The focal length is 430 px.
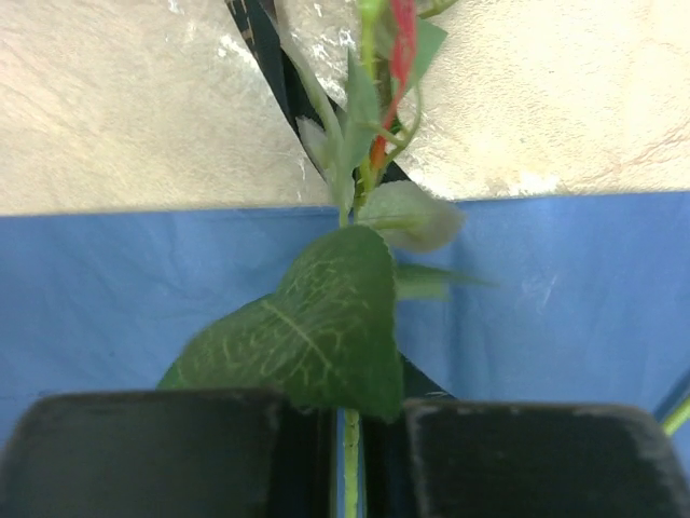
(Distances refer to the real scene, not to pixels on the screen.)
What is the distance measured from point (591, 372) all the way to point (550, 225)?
58mm

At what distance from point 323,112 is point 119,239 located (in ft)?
0.28

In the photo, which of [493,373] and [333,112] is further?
[493,373]

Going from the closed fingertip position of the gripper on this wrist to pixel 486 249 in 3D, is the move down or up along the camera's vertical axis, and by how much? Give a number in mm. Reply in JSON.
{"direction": "up", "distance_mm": 23}

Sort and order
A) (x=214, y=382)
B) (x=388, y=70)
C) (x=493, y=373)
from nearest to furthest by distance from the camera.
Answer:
(x=214, y=382)
(x=388, y=70)
(x=493, y=373)

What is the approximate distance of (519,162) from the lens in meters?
0.14

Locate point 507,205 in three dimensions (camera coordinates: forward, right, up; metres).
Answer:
(0.145, 0.053, 0.021)

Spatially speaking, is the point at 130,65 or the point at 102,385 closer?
the point at 130,65

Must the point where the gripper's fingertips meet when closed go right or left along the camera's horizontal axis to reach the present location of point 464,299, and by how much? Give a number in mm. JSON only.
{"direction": "right", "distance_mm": 41}

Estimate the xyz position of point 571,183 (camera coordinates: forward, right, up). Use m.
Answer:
(0.144, 0.074, 0.028)

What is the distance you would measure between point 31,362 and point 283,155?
0.13m

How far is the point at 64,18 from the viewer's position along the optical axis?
5.38 inches

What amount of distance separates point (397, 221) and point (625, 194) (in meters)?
0.08

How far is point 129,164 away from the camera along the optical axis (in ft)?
0.48

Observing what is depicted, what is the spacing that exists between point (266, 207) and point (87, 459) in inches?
4.82

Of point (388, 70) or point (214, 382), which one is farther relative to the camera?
point (388, 70)

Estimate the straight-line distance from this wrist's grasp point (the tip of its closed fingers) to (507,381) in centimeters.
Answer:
6.4

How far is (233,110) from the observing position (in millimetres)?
141

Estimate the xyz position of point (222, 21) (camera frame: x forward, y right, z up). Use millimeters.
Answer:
(136, -42, 79)

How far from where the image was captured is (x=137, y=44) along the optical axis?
13.8 centimetres

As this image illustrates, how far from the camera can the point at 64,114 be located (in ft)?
0.47

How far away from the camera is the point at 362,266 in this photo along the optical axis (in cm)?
8.8

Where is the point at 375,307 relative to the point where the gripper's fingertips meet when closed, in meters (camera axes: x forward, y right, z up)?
(-0.074, 0.005, 0.011)

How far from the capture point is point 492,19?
0.441 feet

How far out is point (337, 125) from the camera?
13.3cm

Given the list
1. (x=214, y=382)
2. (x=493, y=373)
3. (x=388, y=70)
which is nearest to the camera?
(x=214, y=382)
